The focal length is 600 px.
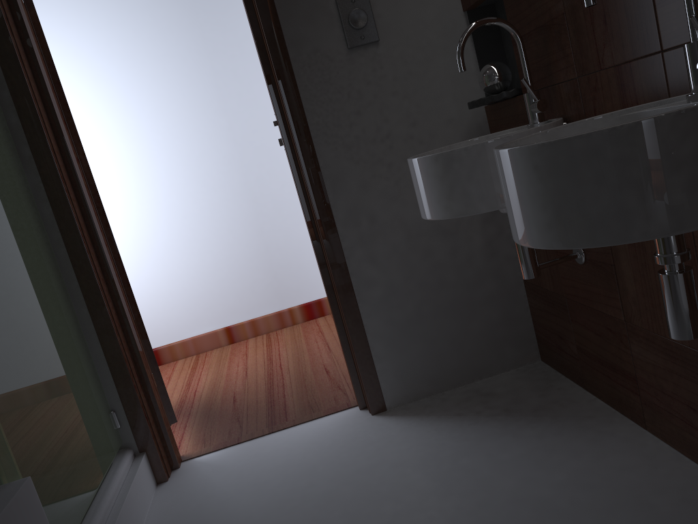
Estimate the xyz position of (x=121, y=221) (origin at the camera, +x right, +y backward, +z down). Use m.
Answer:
(-1.31, -3.49, -0.23)

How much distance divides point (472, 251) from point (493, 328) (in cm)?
30

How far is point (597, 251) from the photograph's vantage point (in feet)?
5.29

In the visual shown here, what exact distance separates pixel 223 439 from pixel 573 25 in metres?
1.83

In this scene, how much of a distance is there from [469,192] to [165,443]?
1442mm

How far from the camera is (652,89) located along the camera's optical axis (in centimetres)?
122

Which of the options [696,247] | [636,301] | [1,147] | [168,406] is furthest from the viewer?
[168,406]

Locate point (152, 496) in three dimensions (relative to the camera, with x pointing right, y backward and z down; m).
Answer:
(-0.66, -2.03, 0.78)

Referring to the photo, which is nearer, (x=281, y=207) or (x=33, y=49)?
(x=33, y=49)

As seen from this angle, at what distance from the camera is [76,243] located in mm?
1958

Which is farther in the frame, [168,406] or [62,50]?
[62,50]

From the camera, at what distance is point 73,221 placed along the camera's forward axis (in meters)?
1.95

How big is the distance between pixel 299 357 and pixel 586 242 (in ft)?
7.58

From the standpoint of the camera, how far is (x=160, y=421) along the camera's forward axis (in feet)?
7.08

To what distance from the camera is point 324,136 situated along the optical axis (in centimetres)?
202

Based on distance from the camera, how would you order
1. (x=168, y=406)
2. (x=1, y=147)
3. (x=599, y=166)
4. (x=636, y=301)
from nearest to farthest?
(x=599, y=166)
(x=636, y=301)
(x=1, y=147)
(x=168, y=406)

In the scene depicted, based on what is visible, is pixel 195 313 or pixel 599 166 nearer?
pixel 599 166

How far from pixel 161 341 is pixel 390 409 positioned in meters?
1.91

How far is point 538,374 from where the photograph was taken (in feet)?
7.06

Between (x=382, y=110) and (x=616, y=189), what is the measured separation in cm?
129

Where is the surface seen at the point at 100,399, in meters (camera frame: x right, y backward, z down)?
(-0.81, -1.98, 0.45)

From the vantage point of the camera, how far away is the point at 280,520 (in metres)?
1.69

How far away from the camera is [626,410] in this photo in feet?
5.62
